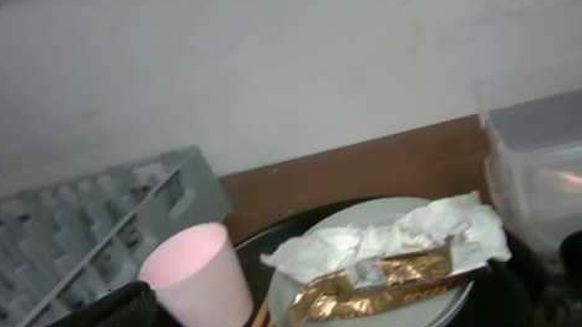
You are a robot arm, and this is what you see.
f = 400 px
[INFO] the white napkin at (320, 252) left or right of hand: Left.
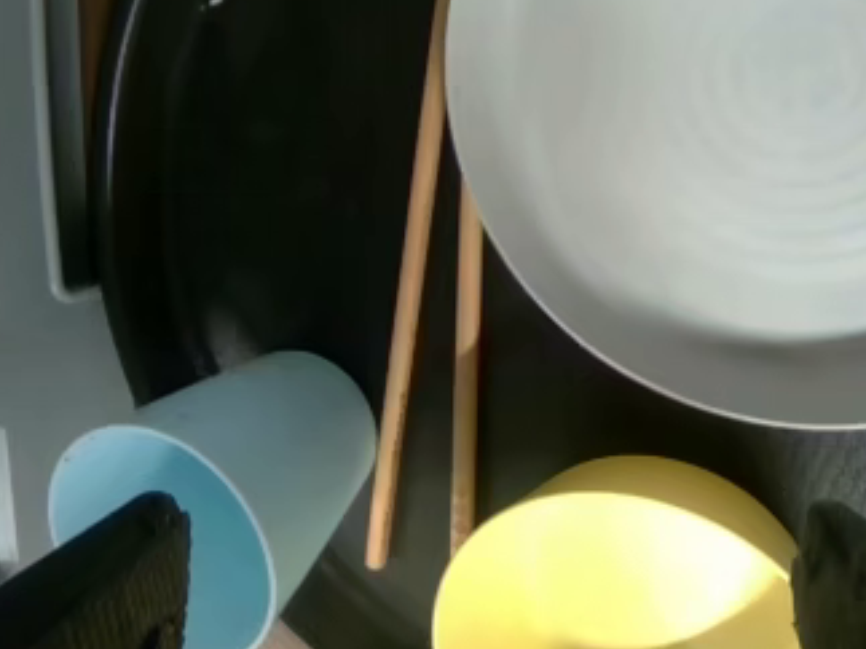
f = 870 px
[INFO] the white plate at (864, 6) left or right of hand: Right.
